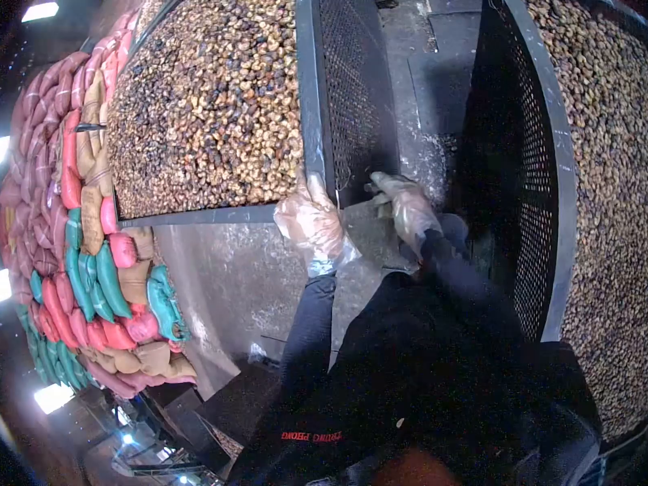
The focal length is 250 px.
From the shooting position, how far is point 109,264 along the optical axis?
2123mm

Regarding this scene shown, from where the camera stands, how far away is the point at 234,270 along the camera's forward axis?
2.070 meters

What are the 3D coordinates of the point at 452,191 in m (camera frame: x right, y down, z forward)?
(0.653, -0.261, 1.120)

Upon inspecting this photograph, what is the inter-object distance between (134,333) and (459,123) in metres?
4.022

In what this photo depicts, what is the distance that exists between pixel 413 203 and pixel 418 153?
0.870m

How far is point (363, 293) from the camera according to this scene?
153.7cm

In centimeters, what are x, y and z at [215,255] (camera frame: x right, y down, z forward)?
(-101.3, 12.1, 216.6)

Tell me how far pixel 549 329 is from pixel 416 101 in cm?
120.2

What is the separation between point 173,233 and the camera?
99.50 inches

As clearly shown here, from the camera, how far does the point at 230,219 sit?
22.99 inches

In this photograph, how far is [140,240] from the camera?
249.4 cm

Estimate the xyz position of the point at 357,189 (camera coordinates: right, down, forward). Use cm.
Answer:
(7.6, -12.2, 54.9)

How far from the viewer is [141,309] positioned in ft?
8.495

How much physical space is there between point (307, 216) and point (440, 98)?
1107mm

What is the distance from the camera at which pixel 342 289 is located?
1.567 m

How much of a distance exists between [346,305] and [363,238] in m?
0.476

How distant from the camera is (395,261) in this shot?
1419 mm
